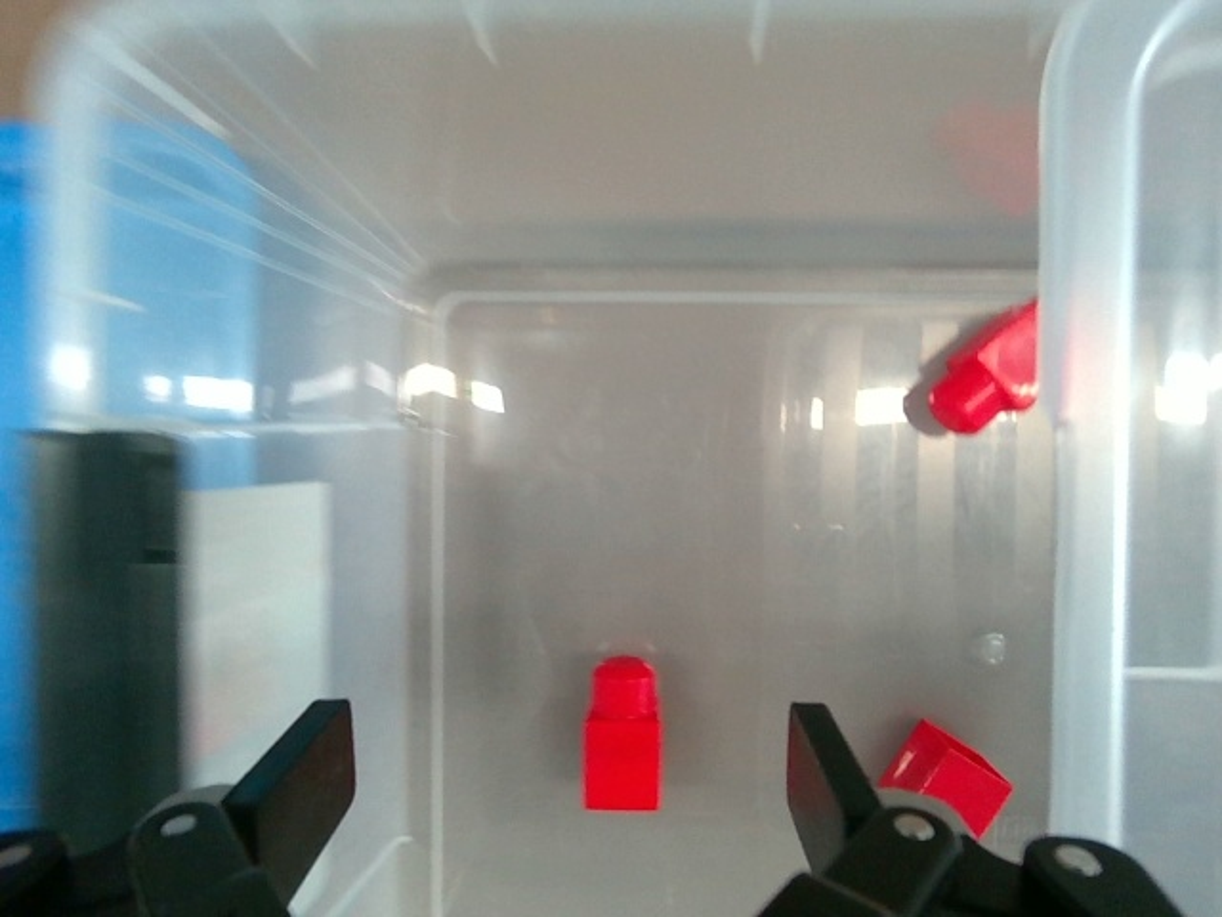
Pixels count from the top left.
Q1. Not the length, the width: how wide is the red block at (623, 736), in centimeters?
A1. About 3.1 centimeters across.

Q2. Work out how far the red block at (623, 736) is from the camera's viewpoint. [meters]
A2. About 0.295 meters.

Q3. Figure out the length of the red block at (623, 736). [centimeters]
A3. 6.1 centimeters end to end.

